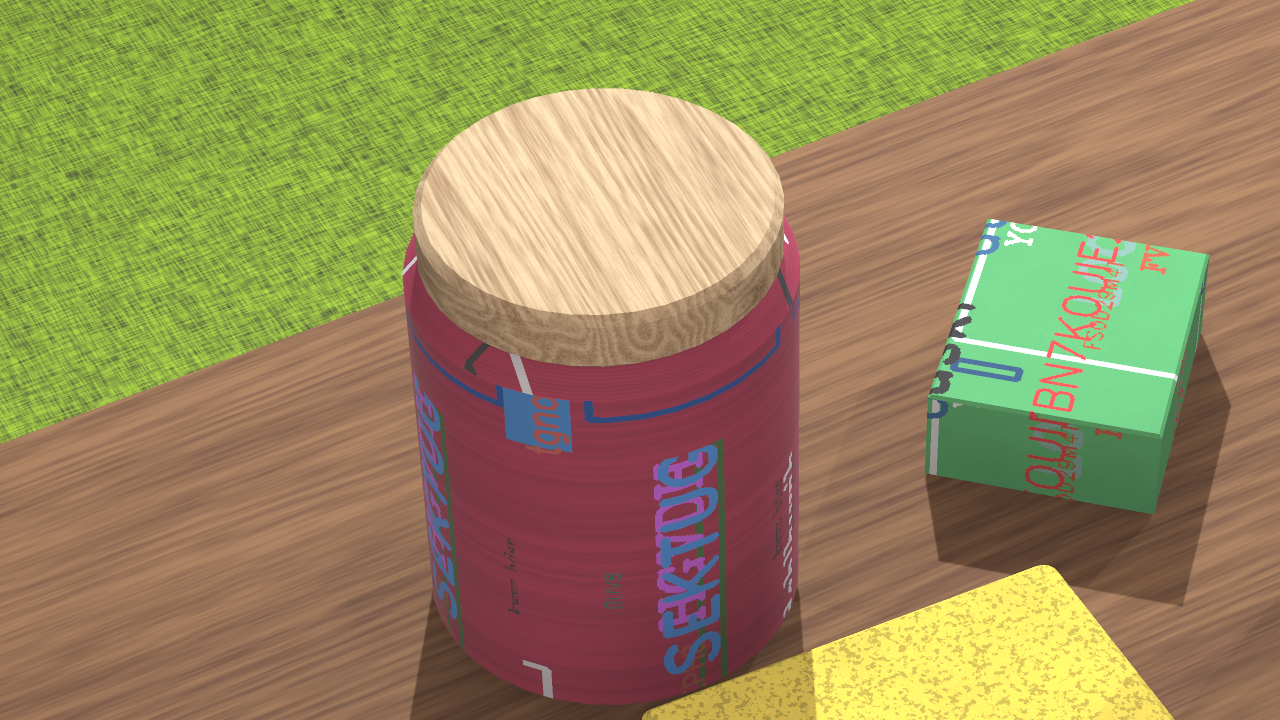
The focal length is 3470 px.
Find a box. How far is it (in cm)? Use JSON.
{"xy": [1067, 366], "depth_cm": 86.5}
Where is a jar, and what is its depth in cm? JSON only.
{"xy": [607, 393], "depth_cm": 74.9}
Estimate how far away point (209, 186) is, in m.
2.369
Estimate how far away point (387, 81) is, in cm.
245.0
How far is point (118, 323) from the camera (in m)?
2.268
